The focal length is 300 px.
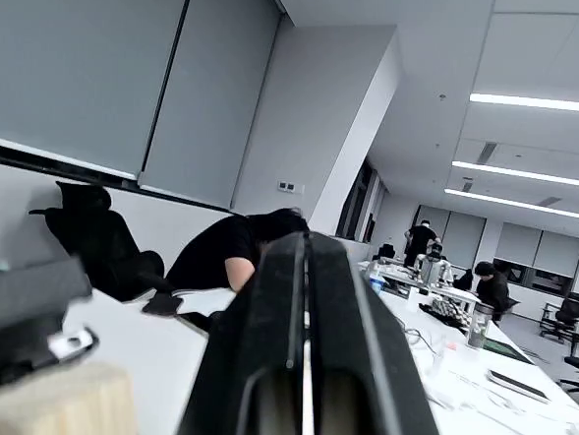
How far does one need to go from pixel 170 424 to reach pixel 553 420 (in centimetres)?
78.8

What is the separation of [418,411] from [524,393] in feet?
3.189

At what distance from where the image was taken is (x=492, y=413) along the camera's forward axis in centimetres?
58.6

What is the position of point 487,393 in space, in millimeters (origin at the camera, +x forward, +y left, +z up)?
(673, -464, -412)

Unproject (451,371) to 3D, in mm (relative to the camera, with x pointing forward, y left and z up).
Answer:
(756, -424, -402)

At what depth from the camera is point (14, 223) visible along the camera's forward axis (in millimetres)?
1272

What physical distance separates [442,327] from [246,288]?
1.335 metres

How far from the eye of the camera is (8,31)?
121.1 cm

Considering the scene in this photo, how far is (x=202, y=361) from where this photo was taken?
6.0cm

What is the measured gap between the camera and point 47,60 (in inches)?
53.39

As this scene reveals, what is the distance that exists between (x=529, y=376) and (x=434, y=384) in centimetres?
44.2

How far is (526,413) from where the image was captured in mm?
618

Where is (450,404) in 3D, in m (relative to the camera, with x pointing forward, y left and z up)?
(0.582, -0.326, -0.380)

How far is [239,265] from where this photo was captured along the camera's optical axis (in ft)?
3.411

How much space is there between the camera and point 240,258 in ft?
3.468

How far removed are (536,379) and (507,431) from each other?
1.457 ft

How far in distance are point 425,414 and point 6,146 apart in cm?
174.2

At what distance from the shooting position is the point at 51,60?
4.495 feet
